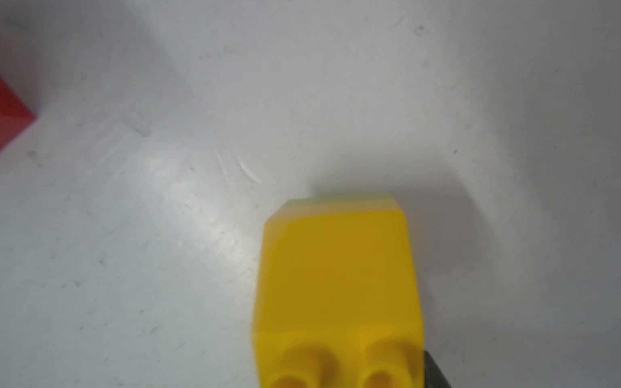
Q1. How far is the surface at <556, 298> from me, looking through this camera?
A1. I'd say 0.092 m.

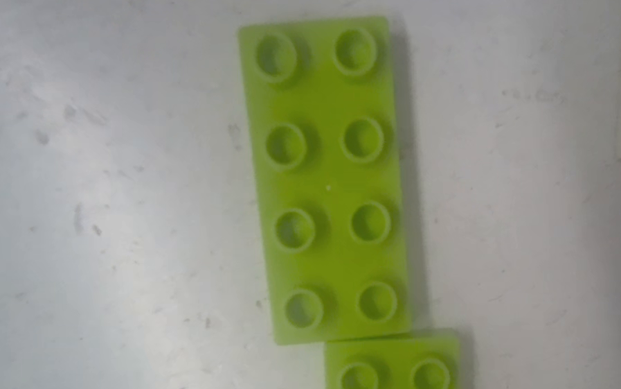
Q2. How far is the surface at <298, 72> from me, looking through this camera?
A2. I'd say 0.100 m.

